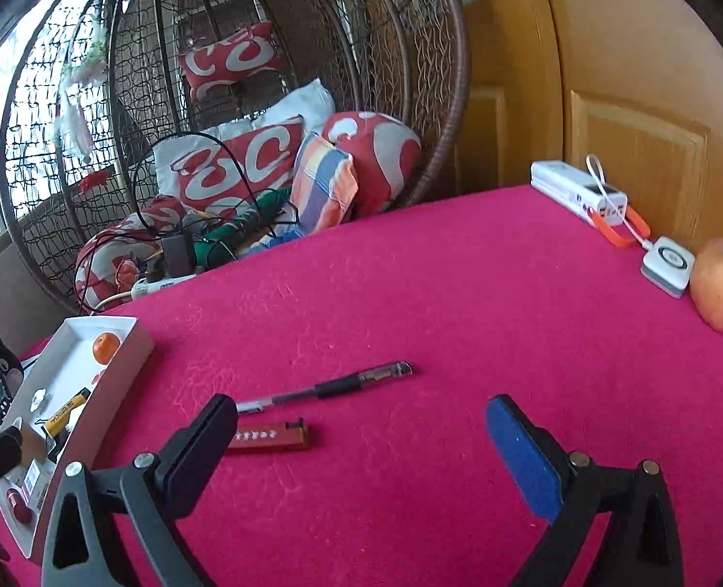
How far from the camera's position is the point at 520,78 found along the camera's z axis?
0.351 meters

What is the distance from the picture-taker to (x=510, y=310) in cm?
21.1

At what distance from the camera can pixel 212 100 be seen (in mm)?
737

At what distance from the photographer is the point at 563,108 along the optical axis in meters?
0.324

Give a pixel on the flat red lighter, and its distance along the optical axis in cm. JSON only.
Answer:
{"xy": [270, 437], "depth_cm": 15.8}

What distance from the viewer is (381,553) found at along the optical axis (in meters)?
0.105

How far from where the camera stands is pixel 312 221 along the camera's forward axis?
1.327ft

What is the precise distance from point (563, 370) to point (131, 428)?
34.9 cm

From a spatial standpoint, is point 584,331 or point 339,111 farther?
point 339,111

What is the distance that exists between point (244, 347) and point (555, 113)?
0.536 m

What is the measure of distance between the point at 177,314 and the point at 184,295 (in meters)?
0.039

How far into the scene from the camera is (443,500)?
12.1cm

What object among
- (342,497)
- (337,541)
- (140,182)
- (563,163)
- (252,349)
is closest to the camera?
(337,541)

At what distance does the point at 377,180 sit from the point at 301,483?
33.0 centimetres

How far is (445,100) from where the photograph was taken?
38.6 cm

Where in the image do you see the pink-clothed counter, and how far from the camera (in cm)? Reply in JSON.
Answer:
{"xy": [461, 296], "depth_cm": 23.6}

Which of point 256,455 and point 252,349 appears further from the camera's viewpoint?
point 252,349

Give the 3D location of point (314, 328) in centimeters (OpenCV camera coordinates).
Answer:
(-3.9, 2.9, 24.3)

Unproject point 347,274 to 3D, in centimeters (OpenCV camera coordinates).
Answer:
(-1.4, -1.9, 29.3)
